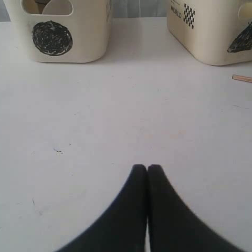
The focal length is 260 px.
To center the triangle sticker at (246, 37) on the gripper's axis, what sideways and vertical motion is required, in mm? right 175, then up 38
Left or right: where is the circle bin at (82, 31) relative to the jaws? left
Along the approach axis only, how far from the fingertips to the circle bin at (82, 31), in mm? Digits only. 357
What vertical jog, in the tool frame, puts the fingertips in line with the circle bin at (82, 31), in mm? up 50
